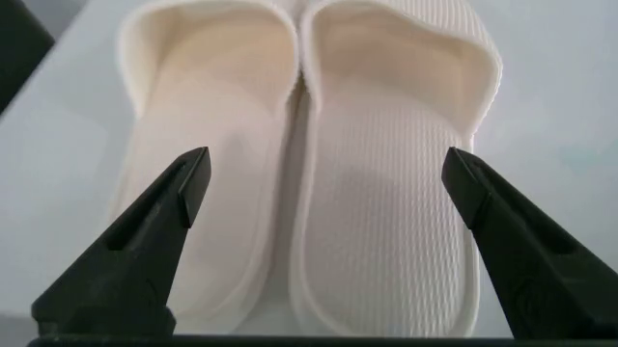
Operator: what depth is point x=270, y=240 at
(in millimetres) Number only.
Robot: 181
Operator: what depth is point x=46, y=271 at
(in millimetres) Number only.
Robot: 176
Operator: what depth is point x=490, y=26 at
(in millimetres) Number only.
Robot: 251
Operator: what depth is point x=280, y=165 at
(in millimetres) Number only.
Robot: 208
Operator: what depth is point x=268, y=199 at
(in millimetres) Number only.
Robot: 193
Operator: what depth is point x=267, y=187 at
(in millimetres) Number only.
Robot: 197
